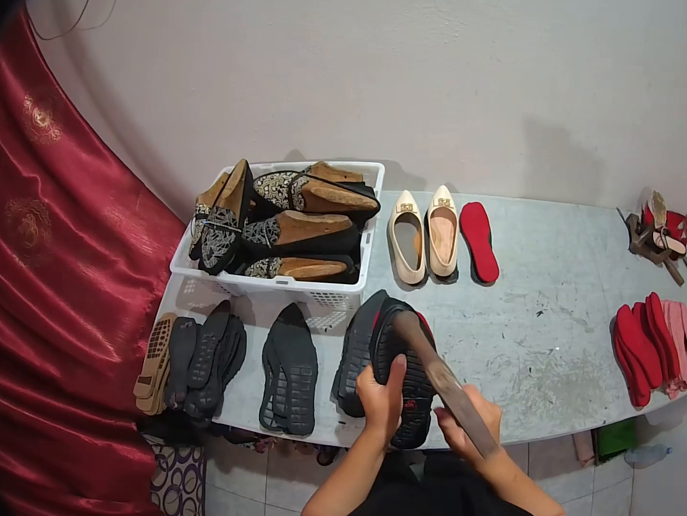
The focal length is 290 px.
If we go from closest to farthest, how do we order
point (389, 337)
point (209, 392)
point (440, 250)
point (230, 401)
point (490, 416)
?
point (490, 416), point (389, 337), point (209, 392), point (230, 401), point (440, 250)

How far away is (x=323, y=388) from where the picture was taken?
0.56 m

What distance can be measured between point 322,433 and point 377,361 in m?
0.30

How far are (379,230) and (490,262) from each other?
301 mm

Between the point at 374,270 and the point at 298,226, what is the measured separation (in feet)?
0.82

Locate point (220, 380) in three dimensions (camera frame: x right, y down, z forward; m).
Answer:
(-0.271, 0.253, 0.549)

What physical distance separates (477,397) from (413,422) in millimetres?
143

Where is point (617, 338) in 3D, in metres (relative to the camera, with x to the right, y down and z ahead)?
(0.651, 0.196, 0.454)

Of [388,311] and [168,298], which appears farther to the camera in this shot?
[168,298]

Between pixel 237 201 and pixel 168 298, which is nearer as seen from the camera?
pixel 237 201

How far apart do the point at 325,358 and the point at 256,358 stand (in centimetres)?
16.2

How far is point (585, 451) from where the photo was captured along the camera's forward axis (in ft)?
2.56

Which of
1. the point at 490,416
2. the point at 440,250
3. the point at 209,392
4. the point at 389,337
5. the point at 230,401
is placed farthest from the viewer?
the point at 440,250

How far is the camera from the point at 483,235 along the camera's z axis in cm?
68.7

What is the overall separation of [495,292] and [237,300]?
2.069 ft

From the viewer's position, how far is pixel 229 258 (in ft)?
1.85

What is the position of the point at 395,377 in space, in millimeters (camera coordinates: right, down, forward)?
(59, 142, 324)

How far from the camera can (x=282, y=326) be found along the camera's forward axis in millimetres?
614

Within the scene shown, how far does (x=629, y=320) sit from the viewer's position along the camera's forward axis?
0.46 m

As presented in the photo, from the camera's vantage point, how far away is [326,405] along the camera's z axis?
540 millimetres

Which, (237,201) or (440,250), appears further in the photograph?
(440,250)

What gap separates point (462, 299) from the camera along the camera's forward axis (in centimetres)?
62.7

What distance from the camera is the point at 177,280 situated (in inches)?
30.09
